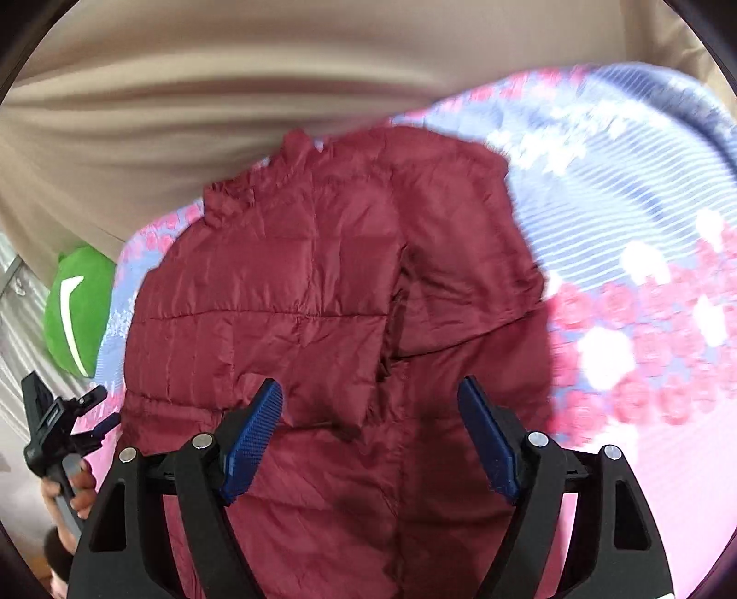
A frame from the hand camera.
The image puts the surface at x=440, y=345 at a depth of fifteen centimetres.
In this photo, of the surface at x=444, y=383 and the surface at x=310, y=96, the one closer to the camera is the surface at x=444, y=383.
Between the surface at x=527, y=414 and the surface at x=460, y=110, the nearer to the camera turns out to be the surface at x=527, y=414.
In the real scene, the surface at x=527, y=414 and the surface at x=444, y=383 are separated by five centimetres, point to point.
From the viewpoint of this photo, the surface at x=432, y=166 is nineteen centimetres away.
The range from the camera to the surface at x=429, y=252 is eighteen centimetres.
